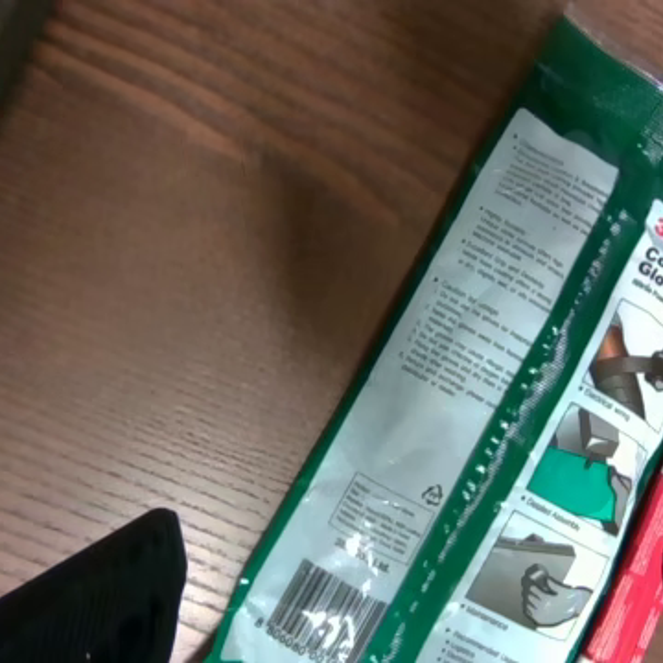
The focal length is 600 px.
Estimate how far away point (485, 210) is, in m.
0.236
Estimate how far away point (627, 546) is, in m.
0.250
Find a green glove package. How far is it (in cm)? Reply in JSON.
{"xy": [627, 212], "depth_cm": 24.5}
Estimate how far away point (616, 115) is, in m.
0.247
